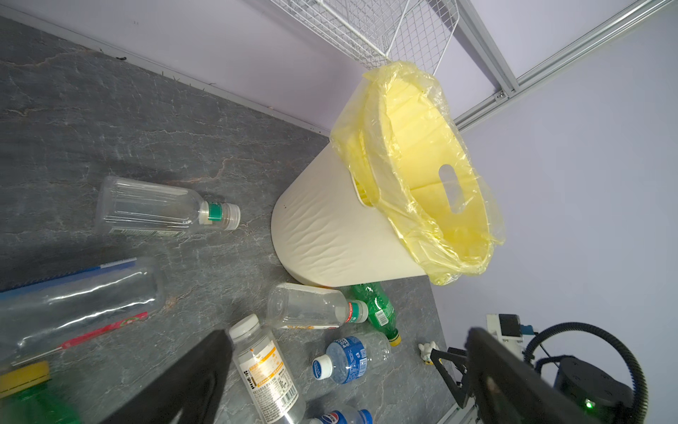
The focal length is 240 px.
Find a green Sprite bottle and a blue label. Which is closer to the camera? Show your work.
Green Sprite bottle: pixel (368, 292), depth ≈ 50.9 cm
Blue label: pixel (354, 349), depth ≈ 42.2 cm
Comparison: 42.2 < 50.9
Answer: blue label
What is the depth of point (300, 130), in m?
0.605
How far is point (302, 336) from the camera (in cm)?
43.0
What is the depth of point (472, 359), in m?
0.090
